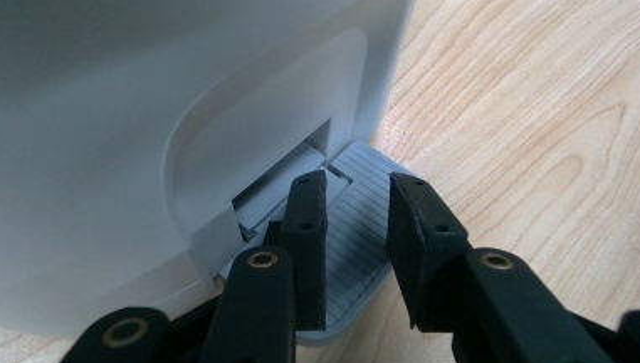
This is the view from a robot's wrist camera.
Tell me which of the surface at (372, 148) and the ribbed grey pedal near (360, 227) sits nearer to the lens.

the ribbed grey pedal near (360, 227)

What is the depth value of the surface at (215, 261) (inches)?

3.4 in

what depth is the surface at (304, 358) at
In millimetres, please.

100 mm

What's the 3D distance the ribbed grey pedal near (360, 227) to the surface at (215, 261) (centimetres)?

3.9 cm

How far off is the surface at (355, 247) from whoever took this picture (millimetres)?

98 mm

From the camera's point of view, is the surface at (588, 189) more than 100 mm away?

yes

